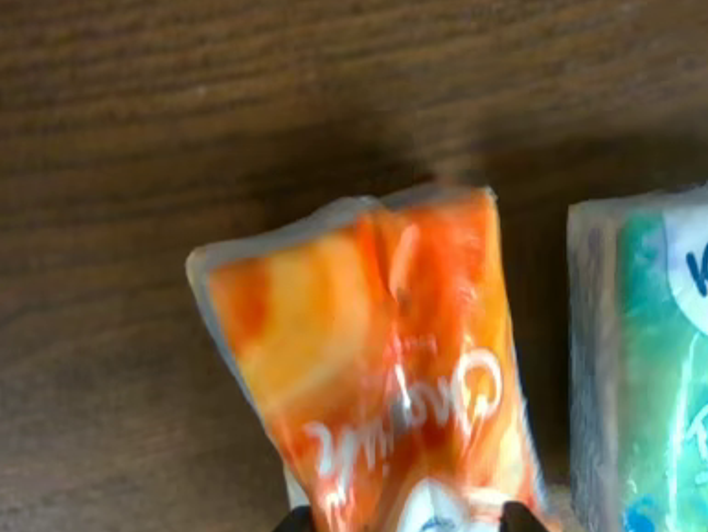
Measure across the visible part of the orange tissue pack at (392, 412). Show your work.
Physical span: about 4.4 cm
Endpoints: (278, 452), (518, 370)
Span in pixels = sqrt((518 - 278)^2 + (452 - 370)^2) = 254 px
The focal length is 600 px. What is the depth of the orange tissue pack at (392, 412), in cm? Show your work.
Distance = focal length * physical span / span in pixels = 600 * 4.4 / 254 = 10.4 cm
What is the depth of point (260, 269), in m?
0.090
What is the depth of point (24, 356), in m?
0.120
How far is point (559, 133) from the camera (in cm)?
12.6
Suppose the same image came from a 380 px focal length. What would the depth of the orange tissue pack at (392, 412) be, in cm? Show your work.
Distance = focal length * physical span / span in pixels = 380 * 4.4 / 254 = 6.6 cm
